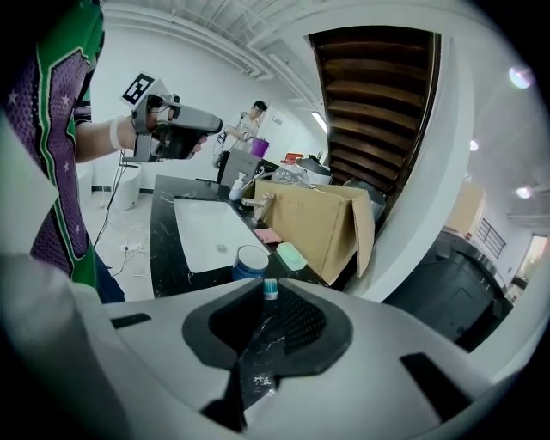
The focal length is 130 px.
The depth of point (x=320, y=123) is 8.6 feet.
From the look of it, point (x=338, y=126) is 5.3 feet from the camera.
Of point (x=370, y=174) and point (x=292, y=266), the camera is farther from point (x=370, y=174).
In camera coordinates, point (x=289, y=138) has a depth of 10.1 feet.
The image puts point (x=199, y=174) at a depth of 7.4 feet.
A straight line from point (x=251, y=258) to point (x=292, y=266) would be 0.8 feet long.
The distance from point (x=370, y=174) to point (x=338, y=126) is 3.1 feet.
In camera coordinates, point (x=251, y=258) has a depth of 0.9 feet.
